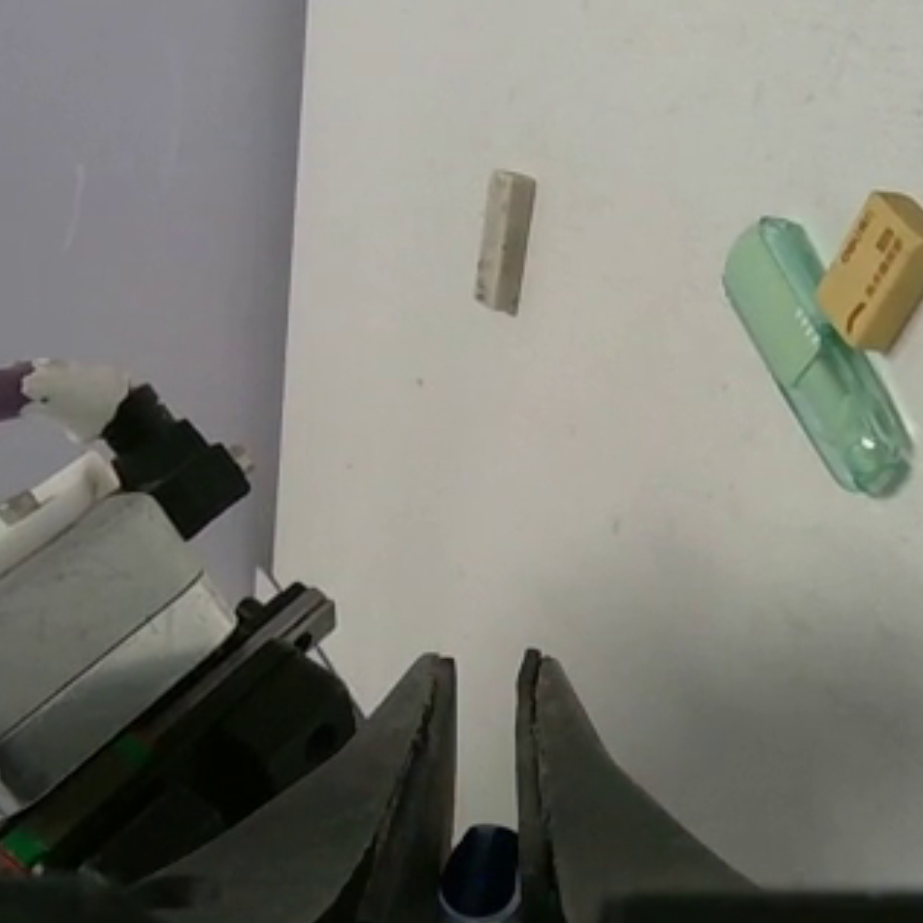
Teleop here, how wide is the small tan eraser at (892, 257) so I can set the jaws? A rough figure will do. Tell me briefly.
About 22 millimeters across.
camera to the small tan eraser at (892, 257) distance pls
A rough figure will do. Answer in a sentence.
I'd say 269 millimeters.
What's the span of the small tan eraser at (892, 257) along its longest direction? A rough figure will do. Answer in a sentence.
My estimate is 34 millimeters.
